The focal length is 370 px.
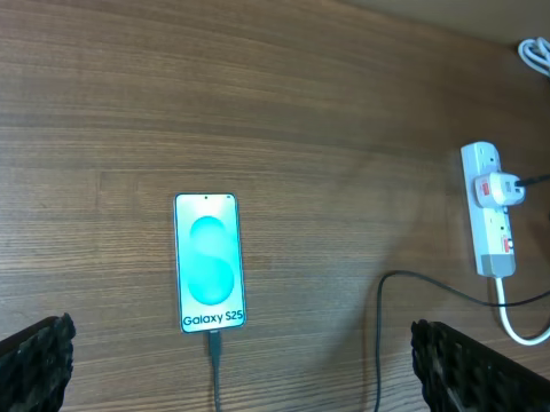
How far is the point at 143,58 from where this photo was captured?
1.346ft

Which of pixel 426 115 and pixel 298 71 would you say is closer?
pixel 298 71

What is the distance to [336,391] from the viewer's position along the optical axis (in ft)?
1.427

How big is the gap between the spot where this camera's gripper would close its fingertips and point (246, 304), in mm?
323

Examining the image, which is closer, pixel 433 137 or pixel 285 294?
pixel 285 294

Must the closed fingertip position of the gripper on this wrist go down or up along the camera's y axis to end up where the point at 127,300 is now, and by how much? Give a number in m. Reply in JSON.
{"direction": "down", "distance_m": 0.059}

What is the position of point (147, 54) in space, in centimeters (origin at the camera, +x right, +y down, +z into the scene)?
(-14.6, -17.3, 41.3)

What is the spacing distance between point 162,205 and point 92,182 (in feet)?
0.240

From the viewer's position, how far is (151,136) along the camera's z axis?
15.65 inches

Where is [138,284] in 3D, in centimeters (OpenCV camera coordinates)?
(-13.7, 7.9, 36.2)

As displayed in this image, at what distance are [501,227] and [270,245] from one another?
36.9 cm

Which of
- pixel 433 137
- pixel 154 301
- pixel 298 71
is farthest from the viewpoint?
pixel 433 137

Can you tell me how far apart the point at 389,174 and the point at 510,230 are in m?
0.251

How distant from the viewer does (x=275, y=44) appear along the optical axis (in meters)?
0.492

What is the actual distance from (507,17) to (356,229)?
47.6cm

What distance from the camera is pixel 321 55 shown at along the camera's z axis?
0.522 m

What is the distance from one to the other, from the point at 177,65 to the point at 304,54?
18.0 cm

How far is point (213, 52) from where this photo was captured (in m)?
0.451

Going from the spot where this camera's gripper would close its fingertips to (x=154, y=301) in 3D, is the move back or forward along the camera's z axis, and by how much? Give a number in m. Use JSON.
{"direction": "forward", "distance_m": 0.271}

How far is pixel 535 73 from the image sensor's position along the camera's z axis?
0.741 meters

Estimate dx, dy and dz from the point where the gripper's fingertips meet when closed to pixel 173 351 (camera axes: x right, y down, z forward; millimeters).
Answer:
(-94, 113, 270)

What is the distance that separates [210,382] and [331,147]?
12.63 inches

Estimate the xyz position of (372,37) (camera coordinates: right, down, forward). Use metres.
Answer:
(0.148, -0.257, 0.573)

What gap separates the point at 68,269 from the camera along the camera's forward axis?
1.108 ft

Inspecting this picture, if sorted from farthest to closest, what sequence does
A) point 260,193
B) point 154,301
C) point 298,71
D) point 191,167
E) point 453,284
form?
point 453,284 > point 298,71 > point 260,193 > point 191,167 > point 154,301

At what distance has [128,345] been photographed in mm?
348

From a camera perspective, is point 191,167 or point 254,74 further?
point 254,74
